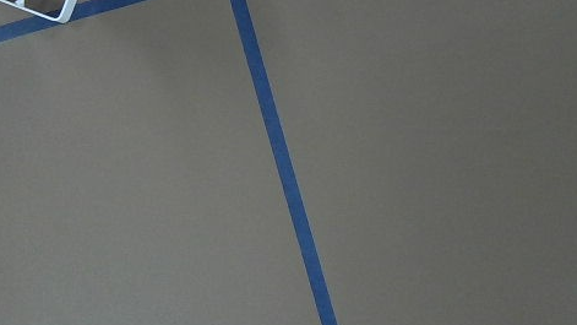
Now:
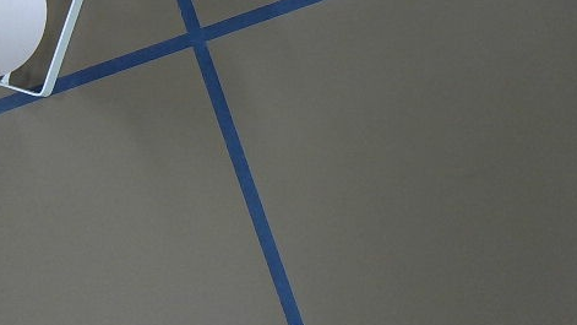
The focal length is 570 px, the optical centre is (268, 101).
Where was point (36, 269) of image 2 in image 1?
[45, 205]
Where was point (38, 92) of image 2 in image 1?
[55, 17]
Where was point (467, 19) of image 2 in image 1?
out of view
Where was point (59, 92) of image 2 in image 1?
[78, 19]
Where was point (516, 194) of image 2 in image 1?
[556, 157]
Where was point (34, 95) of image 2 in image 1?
[51, 19]
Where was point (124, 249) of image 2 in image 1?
[139, 190]
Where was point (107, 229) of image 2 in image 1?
[122, 168]
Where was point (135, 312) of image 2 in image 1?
[148, 255]
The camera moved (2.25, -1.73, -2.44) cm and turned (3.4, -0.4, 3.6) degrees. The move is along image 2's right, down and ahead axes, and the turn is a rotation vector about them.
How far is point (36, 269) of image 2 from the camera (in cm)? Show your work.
In image 1: (45, 205)
Lens distortion: small
Corrected for the turn = (45, 205) rotated by (-3.4, 0.4, -3.6) degrees = (55, 254)
Disparity in x = 55 - 36 = 19 px
Pixels from centre = 55 - 268 = -213 px
Depth = (focal length · move right - pixels from centre · move ahead) / disparity = (570 · 2.25 - (-213) · (-2.44)) / 19 = (1282.5 - 519.72) / 19 = 762.78 / 19 = 40.1 cm
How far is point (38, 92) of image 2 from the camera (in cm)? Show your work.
In image 1: (55, 17)
Lens distortion: small
Corrected for the turn = (55, 17) rotated by (-3.4, 0.4, -3.6) degrees = (57, 65)
Disparity in y = 65 - 92 = -27 px
Pixels from centre = 65 - 101 = -36 px
Depth = (focal length · move down - pixels from centre · move ahead) / disparity = (570 · (-1.73) - (-36) · (-2.44)) / (-27) = (-986.1 - 87.84) / (-27) = -1073.94 / (-27) = 39.8 cm
